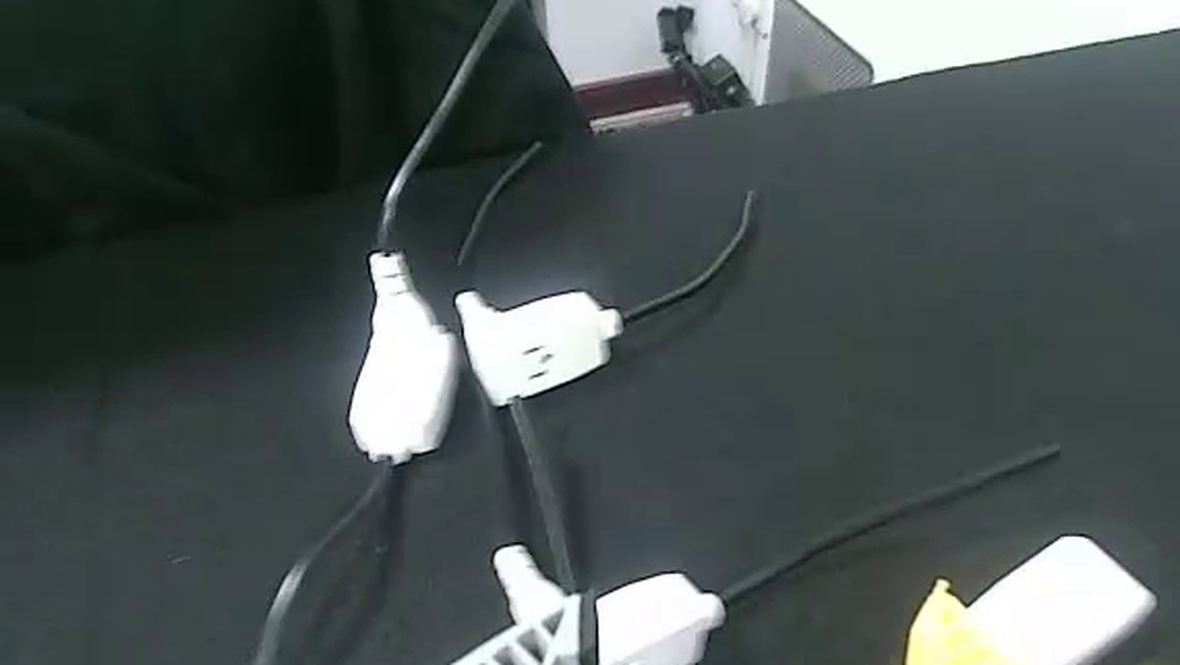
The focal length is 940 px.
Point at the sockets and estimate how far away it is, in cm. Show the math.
Location: (535, 347)
Edges: (468, 349), (609, 349)
Apparent span = 609 − 468 = 141 px
Physical span ≈ 5.2 cm
Depth = focal length × physical span / apparent span = 940 × 5.2 / 141 = 34.7 cm
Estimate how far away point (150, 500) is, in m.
0.323
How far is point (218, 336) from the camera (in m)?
0.370
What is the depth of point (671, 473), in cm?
32.5
